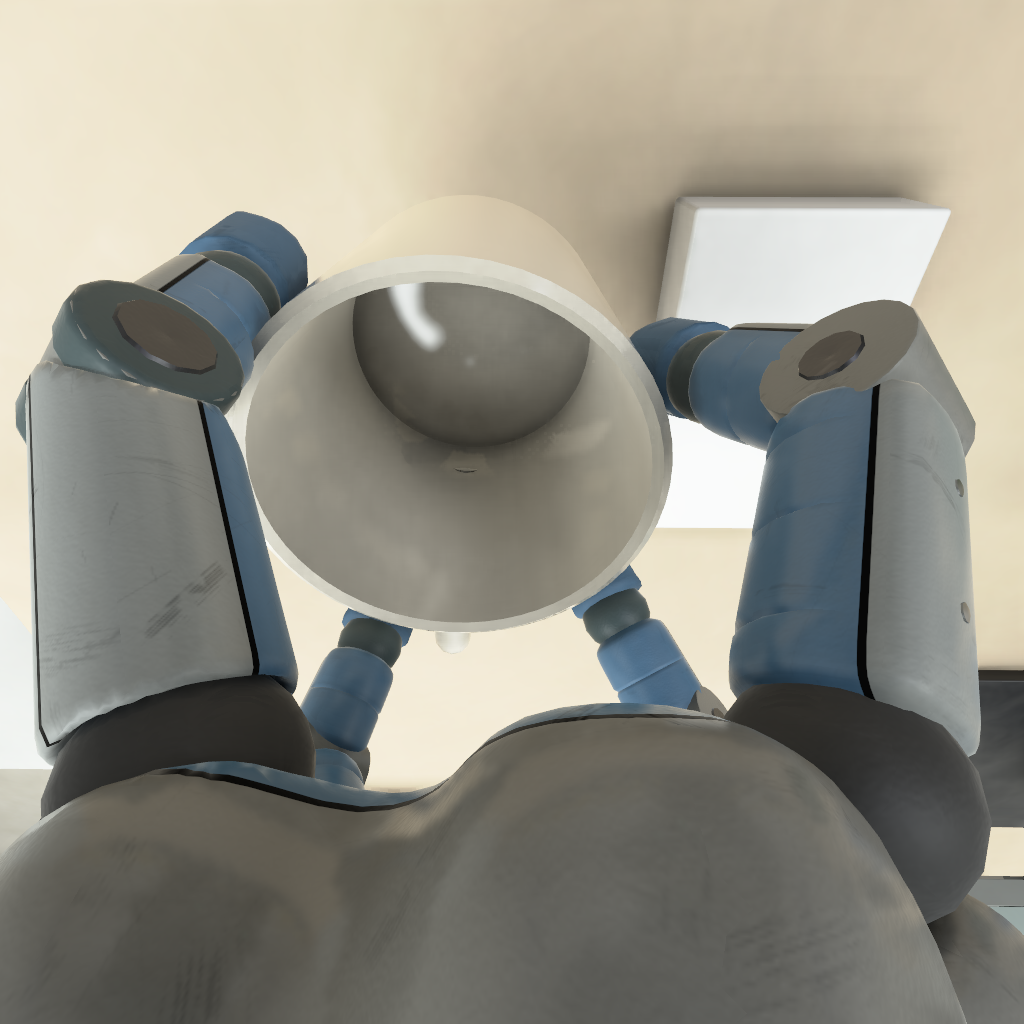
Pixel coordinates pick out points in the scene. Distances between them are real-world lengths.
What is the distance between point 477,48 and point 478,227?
15.7cm

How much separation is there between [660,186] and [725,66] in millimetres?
44

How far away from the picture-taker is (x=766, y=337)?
90 millimetres

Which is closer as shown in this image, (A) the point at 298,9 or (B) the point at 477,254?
(B) the point at 477,254

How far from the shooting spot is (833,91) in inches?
8.36

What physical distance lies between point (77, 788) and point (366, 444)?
133 mm

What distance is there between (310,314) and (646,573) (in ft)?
1.051

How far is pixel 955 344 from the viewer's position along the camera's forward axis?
0.273m

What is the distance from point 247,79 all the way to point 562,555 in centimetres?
23.0

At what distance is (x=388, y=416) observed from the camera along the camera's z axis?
18.9 centimetres

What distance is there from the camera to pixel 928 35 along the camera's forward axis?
0.663 feet

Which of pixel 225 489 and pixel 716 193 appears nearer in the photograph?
pixel 225 489

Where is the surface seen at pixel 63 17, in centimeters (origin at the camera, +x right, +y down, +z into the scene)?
(-17.0, -18.7, 20.1)

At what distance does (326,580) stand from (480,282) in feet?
0.254

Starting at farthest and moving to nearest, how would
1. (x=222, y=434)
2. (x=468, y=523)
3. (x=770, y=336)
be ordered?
1. (x=468, y=523)
2. (x=770, y=336)
3. (x=222, y=434)

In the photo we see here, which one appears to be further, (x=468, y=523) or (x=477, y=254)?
(x=468, y=523)

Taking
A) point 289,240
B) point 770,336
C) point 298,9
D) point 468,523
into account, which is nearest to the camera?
point 770,336

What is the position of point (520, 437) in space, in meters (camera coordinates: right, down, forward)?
(0.003, -0.028, 0.198)

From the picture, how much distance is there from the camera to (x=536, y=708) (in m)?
0.472

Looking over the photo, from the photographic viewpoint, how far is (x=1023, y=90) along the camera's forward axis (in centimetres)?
21.2

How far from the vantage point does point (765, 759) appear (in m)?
0.032

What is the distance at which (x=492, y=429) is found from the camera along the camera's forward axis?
0.196 metres

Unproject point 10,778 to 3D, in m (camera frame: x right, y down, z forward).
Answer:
(-1.975, 1.050, 2.096)
